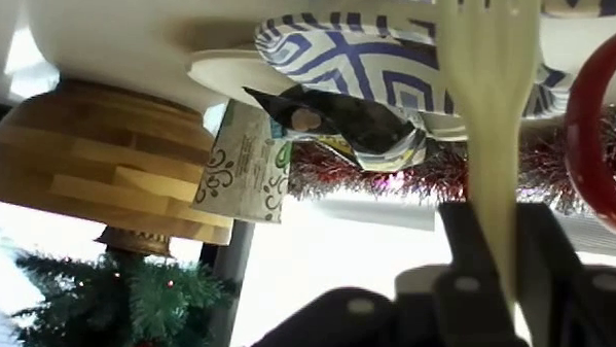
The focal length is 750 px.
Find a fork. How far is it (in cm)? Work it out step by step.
Pixel: (487, 35)
Edge pixels: (446, 82), (533, 81)
Apparent span = sqrt((533 - 446)**2 + (82 - 81)**2) = 87 px
Physical span ~ 2.0 cm
Distance = focal length * physical span / apparent span = 750 * 2.0 / 87 = 17.2 cm
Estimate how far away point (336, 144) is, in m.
0.532
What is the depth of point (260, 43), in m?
0.341
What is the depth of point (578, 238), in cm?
73.1
